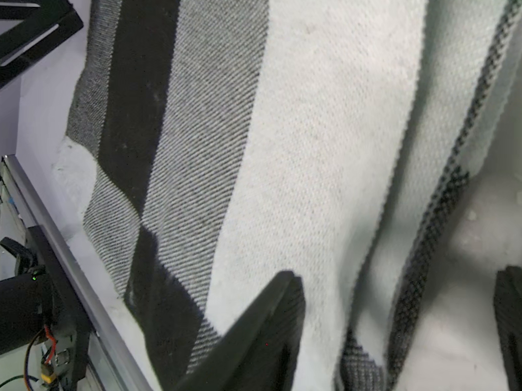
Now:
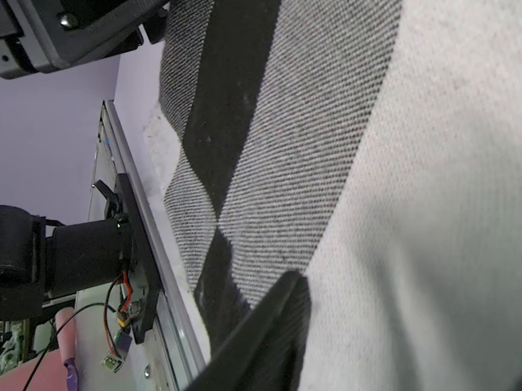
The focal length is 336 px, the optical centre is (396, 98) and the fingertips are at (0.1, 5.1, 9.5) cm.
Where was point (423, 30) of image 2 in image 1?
out of view
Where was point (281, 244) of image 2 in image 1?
[200, 211]
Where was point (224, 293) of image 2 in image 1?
[153, 280]
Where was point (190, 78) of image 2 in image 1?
[100, 95]
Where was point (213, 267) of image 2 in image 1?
[140, 264]
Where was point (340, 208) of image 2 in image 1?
[245, 160]
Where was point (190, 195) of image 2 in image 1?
[111, 209]
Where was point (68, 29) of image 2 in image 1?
out of view
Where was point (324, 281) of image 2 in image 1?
[238, 225]
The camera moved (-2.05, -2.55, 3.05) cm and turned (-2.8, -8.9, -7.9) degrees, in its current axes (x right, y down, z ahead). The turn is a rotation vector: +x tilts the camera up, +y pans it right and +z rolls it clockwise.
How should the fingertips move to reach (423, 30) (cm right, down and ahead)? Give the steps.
In image 1: out of view, so can't triangulate
Depth by eye ~ 9.3 cm
Right of the camera = (x - centre x) * depth / focal length = (423 - 396) * 9.3 / 336 = 0.7 cm
Down from the camera = (y - centre y) * depth / focal length = (30 - 98) * 9.3 / 336 = -1.9 cm
Offset = (right, down, depth) - fingertips = (0.7, -1.9, 9.3) - (0.1, 5.1, 9.5) = (0.6, -7.0, -0.2) cm
Between the fingers? no
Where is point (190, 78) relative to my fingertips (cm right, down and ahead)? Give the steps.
In image 1: (100, 95)
Lens distortion: small
Without the rotation = (100, 95) rotated by (2.8, 8.9, 7.9) degrees = (185, 47)
Disparity in y = 47 - 78 = -31 px
Pixels from centre = 47 - 98 = -51 px
Depth = (focal length * move down - pixels from centre * move ahead) / disparity = (336 * (-2.55) - (-51) * 3.05) / (-31) = (-856.8 - (-155.55)) / (-31) = -701.25 / (-31) = 22.6 cm
Right of the camera = (x - centre x) * depth / focal length = (190 - 396) * 22.6 / 336 = -13.9 cm
Down from the camera = (y - centre y) * depth / focal length = (78 - 98) * 22.6 / 336 = -1.3 cm
Offset = (right, down, depth) - fingertips = (-13.9, -1.3, 22.6) - (0.1, 5.1, 9.5) = (-14.0, -6.4, 13.1) cm
Between the fingers? no
